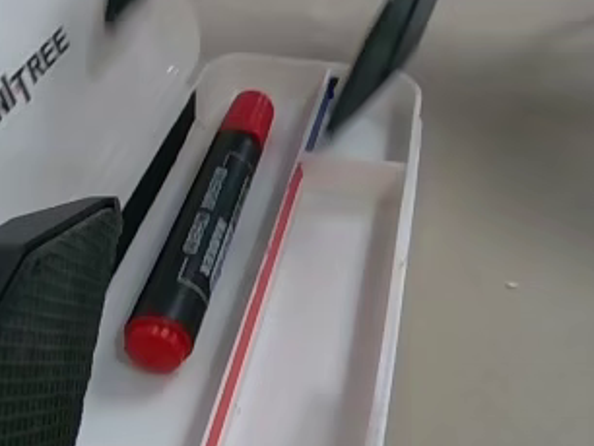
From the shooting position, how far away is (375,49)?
25.8 centimetres

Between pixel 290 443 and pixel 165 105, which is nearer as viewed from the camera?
pixel 290 443

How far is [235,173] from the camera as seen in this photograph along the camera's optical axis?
0.871 ft

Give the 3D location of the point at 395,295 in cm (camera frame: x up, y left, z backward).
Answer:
(-2.2, -2.9, -23.1)

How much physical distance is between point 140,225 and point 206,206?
27 millimetres

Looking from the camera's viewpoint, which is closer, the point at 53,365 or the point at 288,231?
the point at 53,365

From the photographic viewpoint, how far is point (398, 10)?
0.861 feet

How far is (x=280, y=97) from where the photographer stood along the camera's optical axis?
12.33 inches

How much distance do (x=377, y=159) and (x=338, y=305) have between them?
0.074 m

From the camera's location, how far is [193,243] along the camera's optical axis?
0.783ft

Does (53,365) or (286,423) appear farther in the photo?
(286,423)

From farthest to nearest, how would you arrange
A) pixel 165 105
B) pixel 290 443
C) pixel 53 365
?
1. pixel 165 105
2. pixel 290 443
3. pixel 53 365

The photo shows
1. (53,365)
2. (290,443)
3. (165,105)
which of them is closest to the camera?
(53,365)

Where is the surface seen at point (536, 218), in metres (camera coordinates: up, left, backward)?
(0.002, -0.087, -0.277)

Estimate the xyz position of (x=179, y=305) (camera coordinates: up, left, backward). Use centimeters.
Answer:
(-2.3, 3.3, -22.0)

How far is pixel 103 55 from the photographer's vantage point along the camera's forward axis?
0.241 meters

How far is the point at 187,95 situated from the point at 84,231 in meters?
0.212

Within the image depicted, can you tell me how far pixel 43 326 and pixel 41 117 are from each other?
0.488ft

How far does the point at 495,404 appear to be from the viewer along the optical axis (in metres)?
0.218

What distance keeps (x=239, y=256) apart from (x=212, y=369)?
45 mm

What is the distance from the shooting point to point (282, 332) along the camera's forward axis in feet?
0.754

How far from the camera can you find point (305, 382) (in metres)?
0.216
